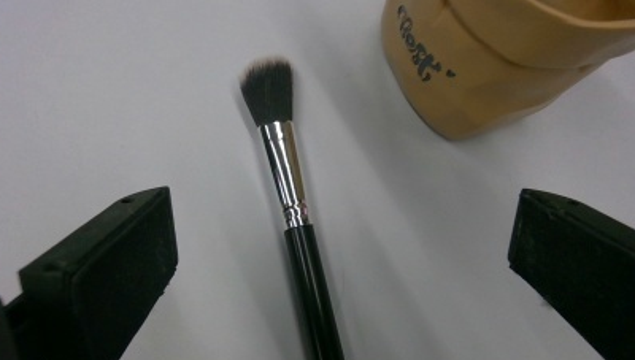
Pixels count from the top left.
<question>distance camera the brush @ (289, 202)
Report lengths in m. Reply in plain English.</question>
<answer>From where the picture was taken, the brush @ (289, 202) is about 0.136 meters away.</answer>
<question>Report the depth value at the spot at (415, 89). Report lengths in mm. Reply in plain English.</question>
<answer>The spot at (415, 89) lies at roughly 147 millimeters from the camera.</answer>
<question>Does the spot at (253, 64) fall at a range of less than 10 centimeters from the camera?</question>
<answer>nope</answer>
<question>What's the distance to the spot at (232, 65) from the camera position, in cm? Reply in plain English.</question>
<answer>The camera sees the spot at (232, 65) at a depth of 16.3 centimeters.</answer>
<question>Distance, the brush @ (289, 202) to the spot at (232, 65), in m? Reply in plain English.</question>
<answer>The distance of the brush @ (289, 202) from the spot at (232, 65) is about 0.075 meters.</answer>
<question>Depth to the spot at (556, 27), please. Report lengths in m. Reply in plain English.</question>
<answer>The spot at (556, 27) appears at a camera distance of 0.088 meters.</answer>
